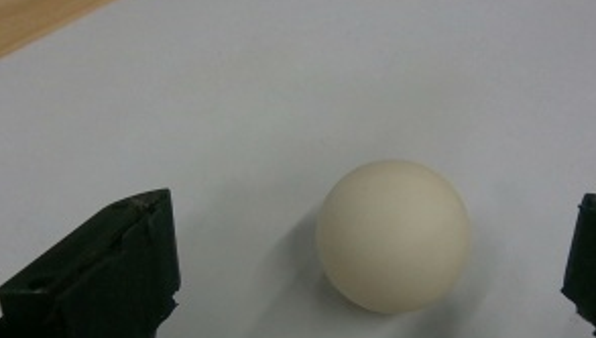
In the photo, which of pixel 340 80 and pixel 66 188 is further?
pixel 340 80

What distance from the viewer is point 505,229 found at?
0.449 ft

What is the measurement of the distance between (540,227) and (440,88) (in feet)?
0.224

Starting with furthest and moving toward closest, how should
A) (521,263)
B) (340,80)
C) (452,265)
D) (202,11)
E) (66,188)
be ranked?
(202,11) > (340,80) > (66,188) > (521,263) > (452,265)

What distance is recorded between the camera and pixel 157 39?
0.656ft

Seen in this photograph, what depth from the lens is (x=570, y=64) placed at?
18.4cm

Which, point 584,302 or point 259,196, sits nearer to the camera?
point 584,302

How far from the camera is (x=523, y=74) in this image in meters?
0.181

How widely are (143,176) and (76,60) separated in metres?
0.072

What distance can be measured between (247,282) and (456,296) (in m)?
0.062

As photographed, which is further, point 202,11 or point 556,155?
point 202,11

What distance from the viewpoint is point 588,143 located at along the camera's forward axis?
158mm

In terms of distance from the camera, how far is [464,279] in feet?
0.417

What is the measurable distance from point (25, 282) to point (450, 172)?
0.128m

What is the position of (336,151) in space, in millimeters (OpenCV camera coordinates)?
(14, -6, 159)

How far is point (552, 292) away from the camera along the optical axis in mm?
123

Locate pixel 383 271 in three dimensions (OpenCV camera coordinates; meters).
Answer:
(0.020, 0.024, 0.100)

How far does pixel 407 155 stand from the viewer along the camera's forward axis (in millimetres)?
157

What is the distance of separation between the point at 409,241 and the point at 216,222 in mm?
67

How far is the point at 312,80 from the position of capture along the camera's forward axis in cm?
18.2

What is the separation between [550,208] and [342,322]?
8.1 centimetres

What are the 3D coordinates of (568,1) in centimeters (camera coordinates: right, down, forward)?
(13.4, -8.3, 21.2)

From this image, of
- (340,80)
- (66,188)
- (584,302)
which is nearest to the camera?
(584,302)
